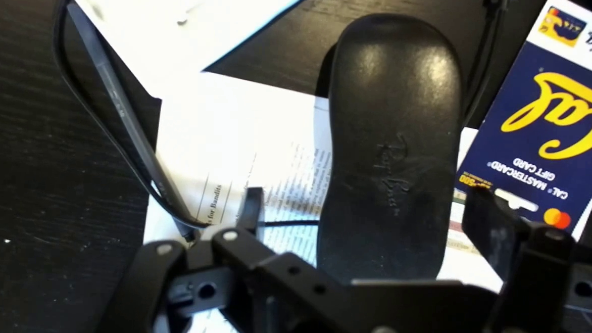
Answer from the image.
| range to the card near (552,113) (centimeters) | 24 |
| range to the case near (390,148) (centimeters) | 19 |
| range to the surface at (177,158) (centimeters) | 24 |
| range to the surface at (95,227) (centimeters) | 25 |
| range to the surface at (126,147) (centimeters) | 24 |
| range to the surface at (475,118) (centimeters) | 24 |
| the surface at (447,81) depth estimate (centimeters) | 19 |
